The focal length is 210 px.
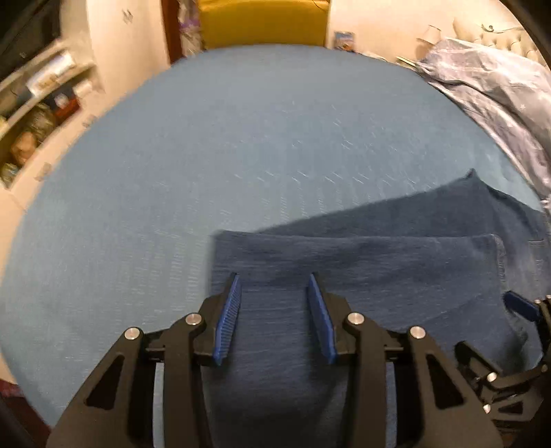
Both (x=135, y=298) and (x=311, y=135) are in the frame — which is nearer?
(x=135, y=298)

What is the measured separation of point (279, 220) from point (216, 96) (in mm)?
381

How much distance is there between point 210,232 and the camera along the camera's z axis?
197 mm

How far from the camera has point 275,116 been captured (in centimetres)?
33.7

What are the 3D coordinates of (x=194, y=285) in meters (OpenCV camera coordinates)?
(-0.065, 0.050, 0.165)

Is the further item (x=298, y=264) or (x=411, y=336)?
(x=298, y=264)

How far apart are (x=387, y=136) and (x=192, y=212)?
13.65 inches

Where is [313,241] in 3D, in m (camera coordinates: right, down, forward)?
(0.038, 0.015, 0.191)

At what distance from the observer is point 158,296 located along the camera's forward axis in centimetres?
15.6

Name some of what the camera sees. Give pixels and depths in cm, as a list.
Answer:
- jeans [362,269]: 17.3 cm
- bedspread [258,137]: 29.3 cm

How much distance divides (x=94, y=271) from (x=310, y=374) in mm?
231

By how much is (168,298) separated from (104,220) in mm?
148

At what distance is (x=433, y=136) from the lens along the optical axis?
35.4 centimetres

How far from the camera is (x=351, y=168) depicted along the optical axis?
10.15 inches

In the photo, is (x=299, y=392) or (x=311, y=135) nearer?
(x=299, y=392)

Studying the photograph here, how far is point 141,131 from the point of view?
1.083ft

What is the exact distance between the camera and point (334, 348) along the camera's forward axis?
0.226 feet

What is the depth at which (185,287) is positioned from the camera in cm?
16.3
